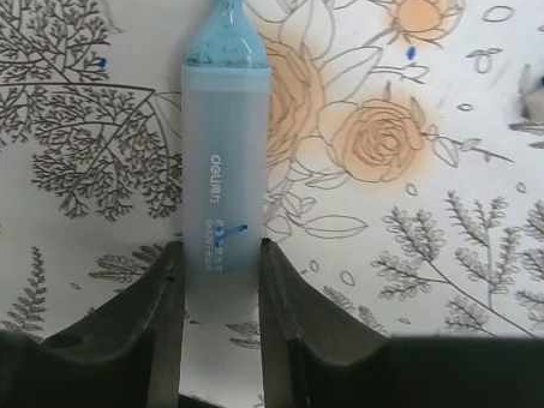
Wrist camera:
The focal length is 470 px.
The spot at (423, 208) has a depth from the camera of 15.9 cm.
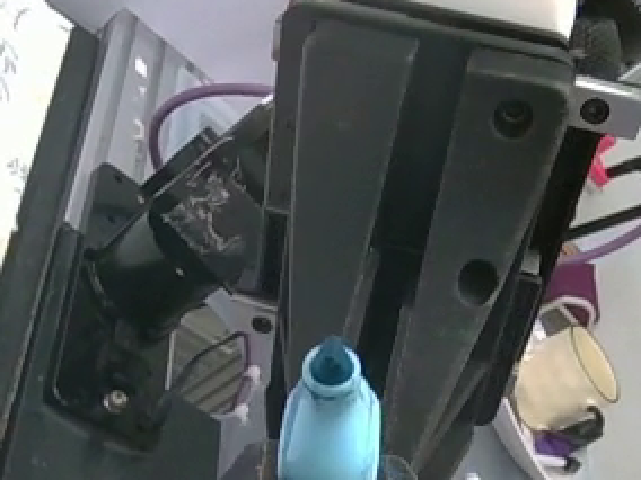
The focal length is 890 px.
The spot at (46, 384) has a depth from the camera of 44.6 cm.
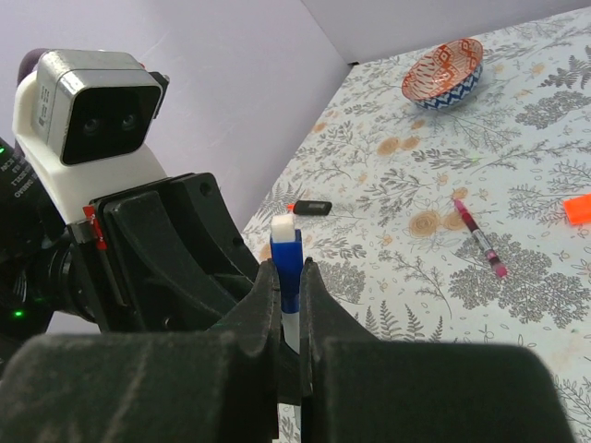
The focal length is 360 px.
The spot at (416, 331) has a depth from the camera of 38.0 cm.
